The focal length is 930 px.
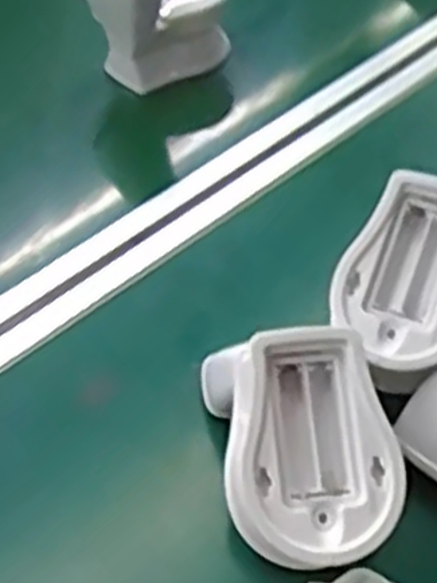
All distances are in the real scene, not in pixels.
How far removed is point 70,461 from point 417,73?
33.5cm

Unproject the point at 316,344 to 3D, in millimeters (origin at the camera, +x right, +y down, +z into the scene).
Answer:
(39, 21, 369)

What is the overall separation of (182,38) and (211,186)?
0.424ft

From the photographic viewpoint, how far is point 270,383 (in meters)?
0.364

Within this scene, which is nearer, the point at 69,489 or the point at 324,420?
the point at 324,420

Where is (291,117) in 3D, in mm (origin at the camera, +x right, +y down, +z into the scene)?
(45, -109, 588)

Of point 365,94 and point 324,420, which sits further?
point 365,94

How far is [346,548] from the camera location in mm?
350

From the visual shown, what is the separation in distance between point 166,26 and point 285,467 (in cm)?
34.8

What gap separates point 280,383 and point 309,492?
0.044 m

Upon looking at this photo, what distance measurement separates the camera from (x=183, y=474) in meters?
0.583

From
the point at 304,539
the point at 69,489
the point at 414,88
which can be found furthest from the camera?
the point at 414,88

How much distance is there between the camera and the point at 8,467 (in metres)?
0.517

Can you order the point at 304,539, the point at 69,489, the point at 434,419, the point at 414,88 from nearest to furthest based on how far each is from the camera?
the point at 304,539 → the point at 434,419 → the point at 69,489 → the point at 414,88

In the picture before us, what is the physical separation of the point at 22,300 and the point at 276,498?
202 mm

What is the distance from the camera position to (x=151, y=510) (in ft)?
1.897

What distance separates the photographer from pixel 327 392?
0.378 m

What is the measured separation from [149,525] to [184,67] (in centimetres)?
30.2

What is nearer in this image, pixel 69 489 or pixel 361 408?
pixel 361 408

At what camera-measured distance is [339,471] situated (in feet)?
1.206

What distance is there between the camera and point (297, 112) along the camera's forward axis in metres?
0.592

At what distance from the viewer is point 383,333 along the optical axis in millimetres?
417

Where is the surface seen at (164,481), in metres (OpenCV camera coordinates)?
(-0.034, 0.119, 0.578)
